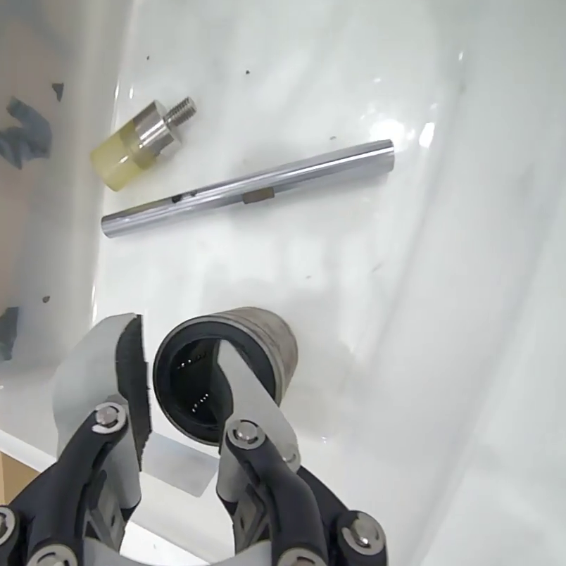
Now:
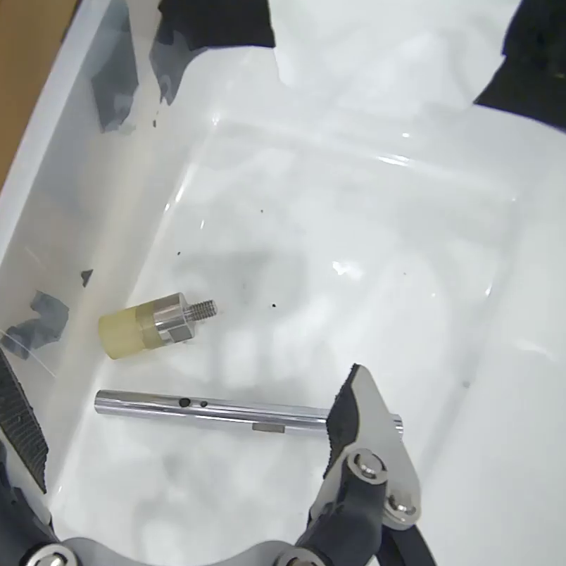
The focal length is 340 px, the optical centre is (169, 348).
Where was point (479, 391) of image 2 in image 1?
[477, 94]
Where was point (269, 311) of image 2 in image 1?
[244, 79]
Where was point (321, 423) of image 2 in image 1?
[310, 174]
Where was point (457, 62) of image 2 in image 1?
out of view
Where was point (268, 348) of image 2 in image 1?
[249, 118]
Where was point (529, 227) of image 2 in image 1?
out of view
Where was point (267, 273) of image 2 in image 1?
[236, 43]
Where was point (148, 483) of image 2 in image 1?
[164, 285]
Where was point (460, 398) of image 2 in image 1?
[458, 107]
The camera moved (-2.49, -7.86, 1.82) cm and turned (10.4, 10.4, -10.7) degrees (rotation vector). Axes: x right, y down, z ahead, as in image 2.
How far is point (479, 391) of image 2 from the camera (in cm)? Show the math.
Match in image 1: (477, 94)
Lens distortion: too large to triangulate
Estimated depth: about 15.2 cm
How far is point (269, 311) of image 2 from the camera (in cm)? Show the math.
Match in image 1: (244, 79)
Lens distortion: too large to triangulate
Estimated depth: about 17.7 cm
